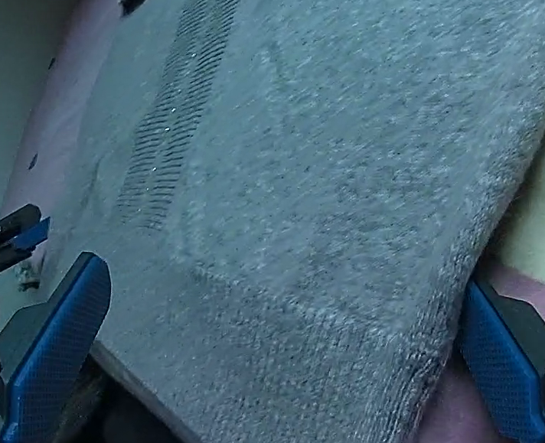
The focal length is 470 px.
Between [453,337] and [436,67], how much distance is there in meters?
0.083

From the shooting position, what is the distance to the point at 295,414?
5.34 inches

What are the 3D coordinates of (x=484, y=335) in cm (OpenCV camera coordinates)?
(4.5, 2.6, 9.3)

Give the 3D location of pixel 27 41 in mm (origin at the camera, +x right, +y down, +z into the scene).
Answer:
(-580, -398, 941)

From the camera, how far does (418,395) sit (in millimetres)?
109

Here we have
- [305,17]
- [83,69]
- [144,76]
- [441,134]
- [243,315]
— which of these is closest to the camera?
[441,134]

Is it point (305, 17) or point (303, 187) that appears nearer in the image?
point (303, 187)

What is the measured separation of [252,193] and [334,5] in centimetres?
9.2

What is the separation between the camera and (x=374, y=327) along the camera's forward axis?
4.89 inches

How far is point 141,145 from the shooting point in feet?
1.055

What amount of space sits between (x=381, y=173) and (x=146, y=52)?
0.313 m

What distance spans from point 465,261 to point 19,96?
106.6 centimetres

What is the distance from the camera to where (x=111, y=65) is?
468 millimetres

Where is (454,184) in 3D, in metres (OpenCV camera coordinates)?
(0.049, -0.009, 0.120)

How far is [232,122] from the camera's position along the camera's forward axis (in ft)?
0.760

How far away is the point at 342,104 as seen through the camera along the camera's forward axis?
0.170 m

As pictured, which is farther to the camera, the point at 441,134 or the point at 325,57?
the point at 325,57

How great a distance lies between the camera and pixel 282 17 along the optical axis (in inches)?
8.92

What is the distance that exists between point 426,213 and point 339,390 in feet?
0.180

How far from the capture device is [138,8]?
472 millimetres

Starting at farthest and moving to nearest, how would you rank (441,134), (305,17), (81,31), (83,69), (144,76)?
(81,31), (83,69), (144,76), (305,17), (441,134)

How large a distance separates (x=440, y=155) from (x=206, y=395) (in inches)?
4.75
